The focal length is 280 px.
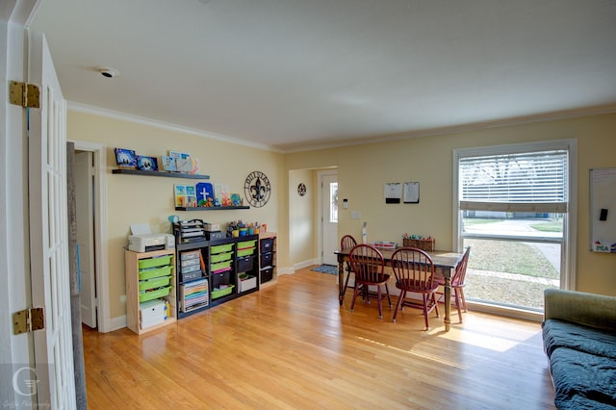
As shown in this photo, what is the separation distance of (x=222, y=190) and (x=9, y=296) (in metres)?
3.46

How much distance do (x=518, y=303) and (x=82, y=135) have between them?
5.42 meters

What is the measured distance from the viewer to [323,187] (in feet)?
20.5

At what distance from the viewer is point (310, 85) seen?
242 cm

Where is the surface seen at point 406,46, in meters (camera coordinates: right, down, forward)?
(0.63, -1.01, 1.81)

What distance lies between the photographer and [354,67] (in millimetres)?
2111

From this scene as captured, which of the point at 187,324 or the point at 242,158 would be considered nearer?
the point at 187,324

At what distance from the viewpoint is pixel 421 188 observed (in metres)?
4.13

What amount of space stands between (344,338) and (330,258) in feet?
10.8

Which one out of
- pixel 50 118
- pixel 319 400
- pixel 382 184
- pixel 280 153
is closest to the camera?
pixel 50 118

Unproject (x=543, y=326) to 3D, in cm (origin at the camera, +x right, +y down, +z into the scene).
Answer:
(210, 109, 252)

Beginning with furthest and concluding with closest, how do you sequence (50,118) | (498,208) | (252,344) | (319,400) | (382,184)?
(382,184)
(498,208)
(252,344)
(319,400)
(50,118)

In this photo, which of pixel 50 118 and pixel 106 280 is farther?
pixel 106 280

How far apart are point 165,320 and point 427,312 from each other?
3.11 m

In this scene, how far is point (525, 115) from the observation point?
326 centimetres

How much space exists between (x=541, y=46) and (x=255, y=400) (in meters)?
3.10

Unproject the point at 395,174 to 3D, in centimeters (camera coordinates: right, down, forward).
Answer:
(134, -47, 435)

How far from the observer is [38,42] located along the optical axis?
1.06 m

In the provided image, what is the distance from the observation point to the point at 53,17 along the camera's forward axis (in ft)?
4.98

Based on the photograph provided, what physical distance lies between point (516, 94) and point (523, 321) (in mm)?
2610

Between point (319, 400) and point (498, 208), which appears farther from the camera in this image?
point (498, 208)

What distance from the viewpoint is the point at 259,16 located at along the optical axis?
1.51 m

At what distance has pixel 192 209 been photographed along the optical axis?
3.81m
